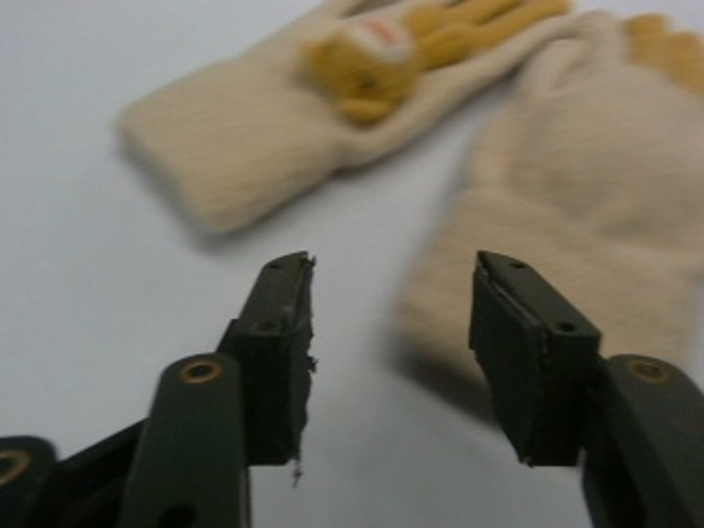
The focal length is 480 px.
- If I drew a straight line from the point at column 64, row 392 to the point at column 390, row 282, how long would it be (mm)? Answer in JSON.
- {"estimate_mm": 100}
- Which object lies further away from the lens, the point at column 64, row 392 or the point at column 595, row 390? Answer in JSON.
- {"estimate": "point at column 64, row 392"}
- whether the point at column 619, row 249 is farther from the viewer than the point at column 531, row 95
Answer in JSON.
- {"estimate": false}
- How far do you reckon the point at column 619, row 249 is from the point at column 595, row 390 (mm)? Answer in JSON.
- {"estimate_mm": 83}
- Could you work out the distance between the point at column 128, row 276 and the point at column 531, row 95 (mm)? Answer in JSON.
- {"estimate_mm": 156}
